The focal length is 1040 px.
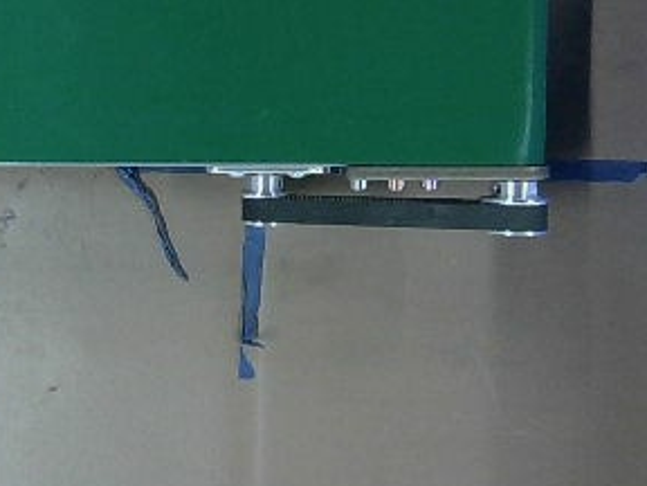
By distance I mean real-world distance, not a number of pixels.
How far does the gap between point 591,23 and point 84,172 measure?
243 millimetres

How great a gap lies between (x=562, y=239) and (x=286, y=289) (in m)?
0.130

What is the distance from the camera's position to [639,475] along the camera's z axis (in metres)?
0.523

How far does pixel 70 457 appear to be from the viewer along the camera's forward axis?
0.499 metres

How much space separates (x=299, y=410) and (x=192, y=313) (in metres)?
0.069

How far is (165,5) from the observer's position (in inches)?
15.81

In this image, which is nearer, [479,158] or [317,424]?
[479,158]

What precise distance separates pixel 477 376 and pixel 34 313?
0.212 meters

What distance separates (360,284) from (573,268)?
9.9 centimetres

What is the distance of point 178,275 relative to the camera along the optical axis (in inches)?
19.32

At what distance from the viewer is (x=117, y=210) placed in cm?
48.4

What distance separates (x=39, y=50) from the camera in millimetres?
400

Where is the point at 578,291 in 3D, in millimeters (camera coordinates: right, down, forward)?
(117, 22, 508)

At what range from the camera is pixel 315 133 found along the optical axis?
1.348 feet

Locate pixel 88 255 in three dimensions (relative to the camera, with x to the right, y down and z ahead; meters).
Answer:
(-0.111, 0.006, 0.486)

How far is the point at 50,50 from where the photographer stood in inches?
15.74

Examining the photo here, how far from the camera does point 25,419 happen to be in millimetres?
494

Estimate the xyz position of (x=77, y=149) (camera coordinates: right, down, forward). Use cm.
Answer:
(-9.7, -3.7, 40.5)

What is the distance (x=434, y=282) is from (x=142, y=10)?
0.630 feet

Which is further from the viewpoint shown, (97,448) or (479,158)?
(97,448)

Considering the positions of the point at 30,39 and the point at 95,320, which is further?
the point at 95,320
